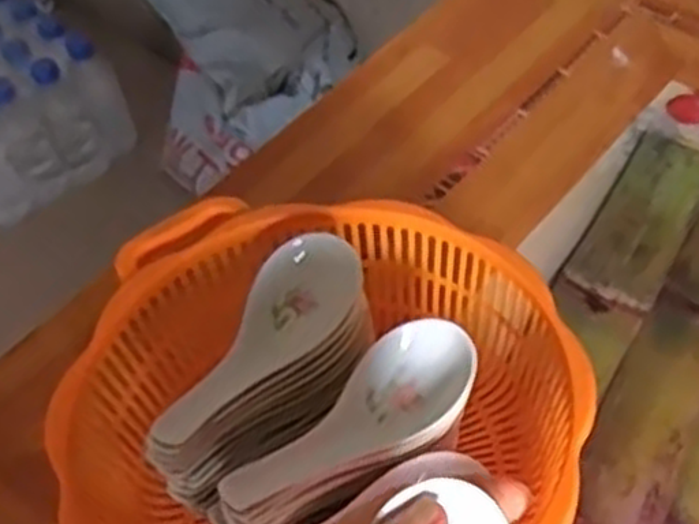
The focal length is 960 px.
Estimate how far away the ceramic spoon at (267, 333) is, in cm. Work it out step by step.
Opposite edges: (340, 238), (147, 449)
Physical span across the view ≈ 12.2 cm
Apparent span = sqrt((340 - 147)^2 + (449 - 238)^2) = 286 px
Distance from the camera = focal length * physical span / apparent span = 960 * 12.2 / 286 = 41.0 cm
